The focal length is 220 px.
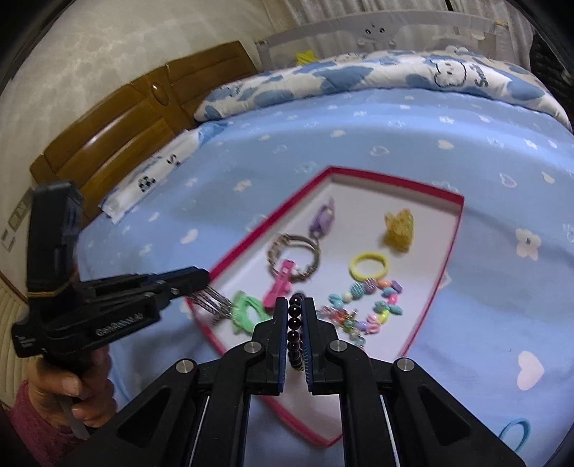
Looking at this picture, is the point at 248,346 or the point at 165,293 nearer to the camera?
the point at 248,346

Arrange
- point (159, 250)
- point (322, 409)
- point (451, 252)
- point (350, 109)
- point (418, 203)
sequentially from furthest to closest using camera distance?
point (350, 109) → point (159, 250) → point (418, 203) → point (451, 252) → point (322, 409)

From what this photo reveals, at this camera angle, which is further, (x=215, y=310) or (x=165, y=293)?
(x=215, y=310)

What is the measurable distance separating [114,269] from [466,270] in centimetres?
65.1

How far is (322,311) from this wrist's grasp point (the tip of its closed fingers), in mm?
78

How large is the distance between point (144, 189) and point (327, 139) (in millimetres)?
711

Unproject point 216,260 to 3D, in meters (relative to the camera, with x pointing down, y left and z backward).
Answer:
(0.020, 0.105, -0.302)

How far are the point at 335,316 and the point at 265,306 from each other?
68 millimetres

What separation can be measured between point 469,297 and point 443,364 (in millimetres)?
71

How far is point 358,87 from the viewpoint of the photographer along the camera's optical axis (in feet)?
2.293

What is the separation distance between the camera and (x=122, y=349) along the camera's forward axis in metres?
0.238

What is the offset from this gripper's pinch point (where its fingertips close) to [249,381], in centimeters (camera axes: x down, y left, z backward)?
(0.8, 1.5, 6.7)

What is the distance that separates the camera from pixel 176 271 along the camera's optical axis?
178 millimetres

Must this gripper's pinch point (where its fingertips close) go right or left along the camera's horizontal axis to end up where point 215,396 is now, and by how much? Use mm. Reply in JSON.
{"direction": "left", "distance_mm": 23}

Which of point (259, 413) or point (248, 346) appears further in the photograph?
point (259, 413)

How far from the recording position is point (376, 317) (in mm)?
174

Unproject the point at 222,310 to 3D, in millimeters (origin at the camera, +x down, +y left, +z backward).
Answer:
(67, 71, -218)

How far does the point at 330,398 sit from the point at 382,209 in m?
0.223

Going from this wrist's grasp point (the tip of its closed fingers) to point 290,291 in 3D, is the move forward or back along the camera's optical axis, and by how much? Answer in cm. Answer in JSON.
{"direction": "forward", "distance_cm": 9.7}

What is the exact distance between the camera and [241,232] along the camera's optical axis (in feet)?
1.081

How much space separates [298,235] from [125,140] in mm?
1234

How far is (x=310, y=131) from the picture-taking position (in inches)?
20.65

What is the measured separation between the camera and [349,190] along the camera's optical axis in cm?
31.2

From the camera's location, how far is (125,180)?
86.8 cm

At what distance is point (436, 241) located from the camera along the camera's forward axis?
8.06 inches

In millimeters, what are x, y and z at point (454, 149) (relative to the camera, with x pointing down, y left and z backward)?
(-181, -305, -298)

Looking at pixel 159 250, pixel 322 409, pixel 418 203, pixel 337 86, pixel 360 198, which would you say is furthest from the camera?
pixel 337 86
